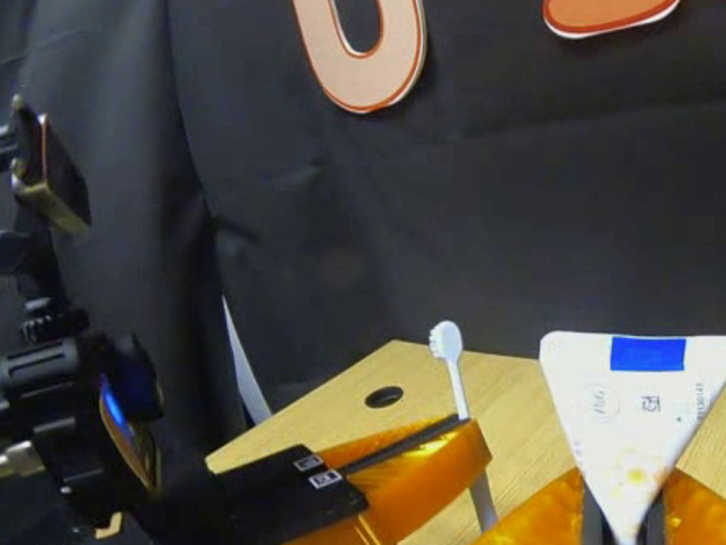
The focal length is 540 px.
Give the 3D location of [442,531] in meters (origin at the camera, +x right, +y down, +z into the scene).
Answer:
(0.038, 0.222, 0.356)

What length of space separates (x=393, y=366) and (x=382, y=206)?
23.3cm

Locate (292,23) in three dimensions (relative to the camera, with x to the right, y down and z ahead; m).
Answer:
(-0.140, -0.384, 0.678)

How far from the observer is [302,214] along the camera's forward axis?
0.77 meters

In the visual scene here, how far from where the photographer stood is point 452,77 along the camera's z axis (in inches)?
19.05

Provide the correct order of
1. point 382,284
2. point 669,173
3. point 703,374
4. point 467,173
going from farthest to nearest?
point 382,284 > point 467,173 > point 669,173 > point 703,374

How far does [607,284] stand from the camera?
45.0 centimetres

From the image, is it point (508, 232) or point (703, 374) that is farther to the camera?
point (508, 232)

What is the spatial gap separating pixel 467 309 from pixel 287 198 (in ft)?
1.10

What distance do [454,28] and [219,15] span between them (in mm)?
498

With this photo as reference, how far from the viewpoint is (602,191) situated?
0.41 metres

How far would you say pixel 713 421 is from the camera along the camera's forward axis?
13.23 inches

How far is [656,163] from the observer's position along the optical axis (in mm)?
356

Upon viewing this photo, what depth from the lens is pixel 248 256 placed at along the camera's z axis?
0.85 meters

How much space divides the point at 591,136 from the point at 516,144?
0.271ft

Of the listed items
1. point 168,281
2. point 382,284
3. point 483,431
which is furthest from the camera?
point 168,281

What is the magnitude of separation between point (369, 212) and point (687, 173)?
0.42 metres

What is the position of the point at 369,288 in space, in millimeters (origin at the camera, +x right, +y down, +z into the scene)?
(9, 25, 754)

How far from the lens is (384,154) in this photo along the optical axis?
61.8 centimetres

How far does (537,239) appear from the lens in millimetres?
492

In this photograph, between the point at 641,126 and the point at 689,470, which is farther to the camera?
the point at 641,126

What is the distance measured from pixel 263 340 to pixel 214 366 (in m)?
0.14

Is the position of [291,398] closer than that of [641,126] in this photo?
No
